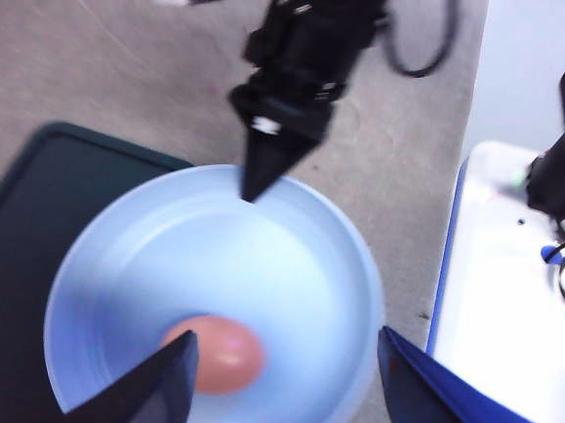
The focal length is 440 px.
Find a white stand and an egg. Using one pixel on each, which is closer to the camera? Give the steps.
White stand: pixel (516, 323), depth ≈ 36.0 cm
Egg: pixel (218, 353), depth ≈ 25.9 cm
Compare the depths: 25.9 < 36.0
Closer to the camera: egg
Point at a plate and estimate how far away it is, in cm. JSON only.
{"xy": [293, 264], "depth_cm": 30.0}
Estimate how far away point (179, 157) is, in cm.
41.6
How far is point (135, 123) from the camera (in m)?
0.431
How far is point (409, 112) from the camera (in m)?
0.457
